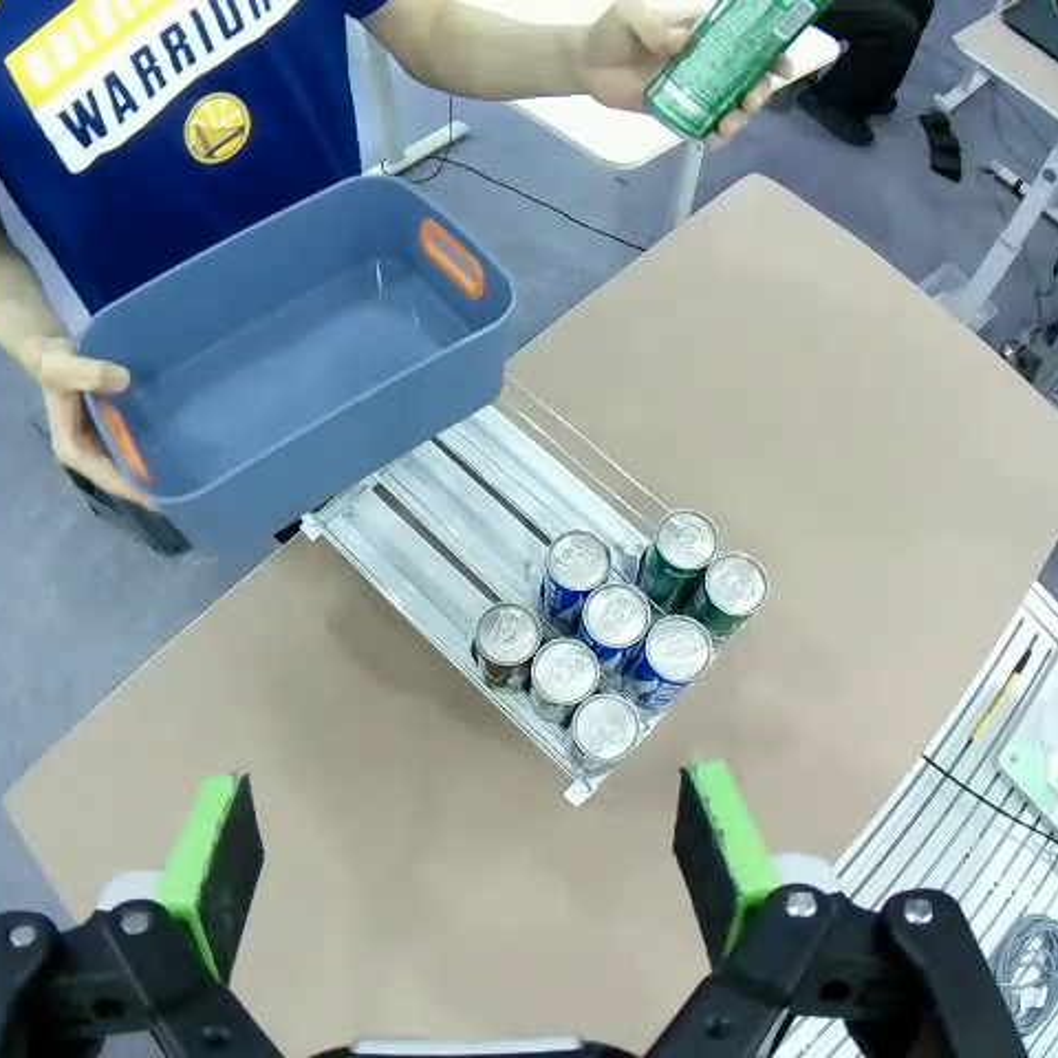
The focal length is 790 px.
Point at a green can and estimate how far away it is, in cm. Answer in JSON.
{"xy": [732, 589], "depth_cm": 59.4}
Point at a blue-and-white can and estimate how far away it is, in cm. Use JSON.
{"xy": [673, 660], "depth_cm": 57.6}
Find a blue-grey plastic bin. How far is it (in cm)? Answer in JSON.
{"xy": [325, 340], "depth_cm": 64.0}
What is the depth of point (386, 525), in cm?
78.0
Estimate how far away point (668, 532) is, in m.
0.615
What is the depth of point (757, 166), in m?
2.175
